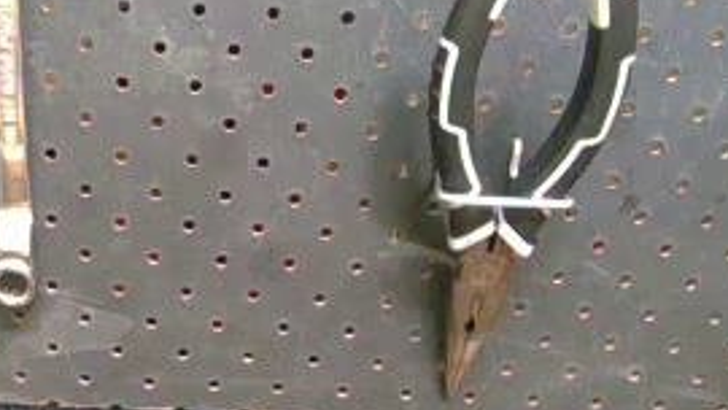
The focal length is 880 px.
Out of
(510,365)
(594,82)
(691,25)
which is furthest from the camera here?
(510,365)

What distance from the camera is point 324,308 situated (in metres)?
0.344

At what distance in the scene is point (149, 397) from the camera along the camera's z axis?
341 mm

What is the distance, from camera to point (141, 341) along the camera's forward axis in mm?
334

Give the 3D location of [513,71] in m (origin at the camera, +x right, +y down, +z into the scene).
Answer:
(0.051, -0.046, 0.333)

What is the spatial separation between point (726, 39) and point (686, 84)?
0.063 feet

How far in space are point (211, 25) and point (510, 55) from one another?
0.347ft

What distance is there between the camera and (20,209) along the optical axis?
309 millimetres

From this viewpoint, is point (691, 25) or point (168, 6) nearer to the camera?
point (168, 6)

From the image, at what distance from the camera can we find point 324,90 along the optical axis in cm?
32.2

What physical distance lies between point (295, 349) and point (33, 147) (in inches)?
5.03

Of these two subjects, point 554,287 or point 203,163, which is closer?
point 203,163

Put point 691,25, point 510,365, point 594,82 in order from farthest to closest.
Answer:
point 510,365
point 691,25
point 594,82

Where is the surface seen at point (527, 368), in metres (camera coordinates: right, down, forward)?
(0.064, 0.066, 0.364)

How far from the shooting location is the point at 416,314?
35.0 centimetres

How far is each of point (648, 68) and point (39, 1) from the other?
21.5cm

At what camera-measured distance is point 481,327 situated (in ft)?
1.122

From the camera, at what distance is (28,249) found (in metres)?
0.306

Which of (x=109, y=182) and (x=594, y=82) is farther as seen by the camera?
(x=109, y=182)

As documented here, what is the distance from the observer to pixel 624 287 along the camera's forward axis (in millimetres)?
361

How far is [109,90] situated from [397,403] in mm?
168

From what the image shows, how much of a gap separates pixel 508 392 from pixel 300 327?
0.089 m

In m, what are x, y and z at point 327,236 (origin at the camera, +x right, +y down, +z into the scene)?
(-0.015, 0.012, 0.336)
